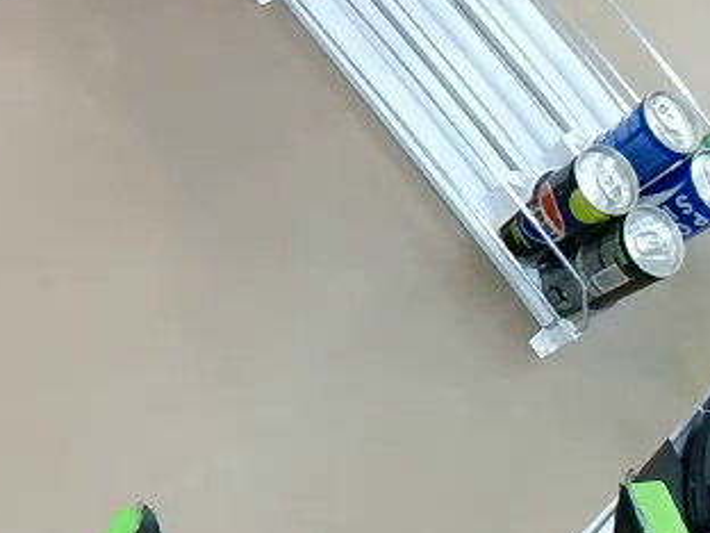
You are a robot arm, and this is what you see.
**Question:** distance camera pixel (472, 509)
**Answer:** About 56.8 centimetres

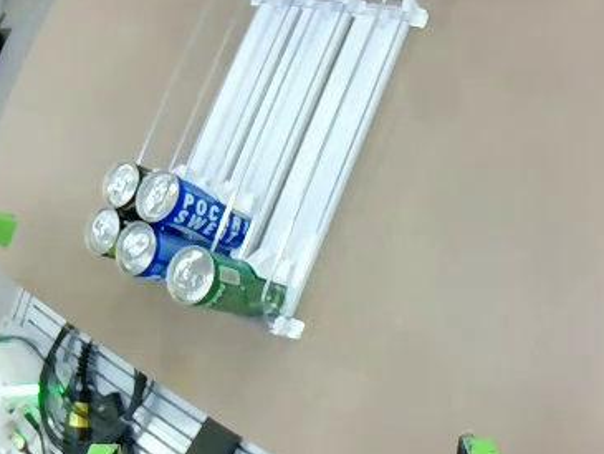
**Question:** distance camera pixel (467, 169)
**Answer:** About 57.2 centimetres

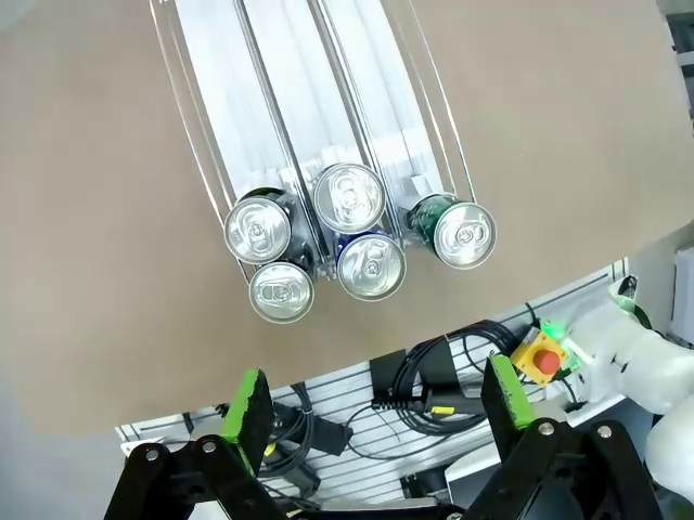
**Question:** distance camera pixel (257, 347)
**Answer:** About 45.2 centimetres

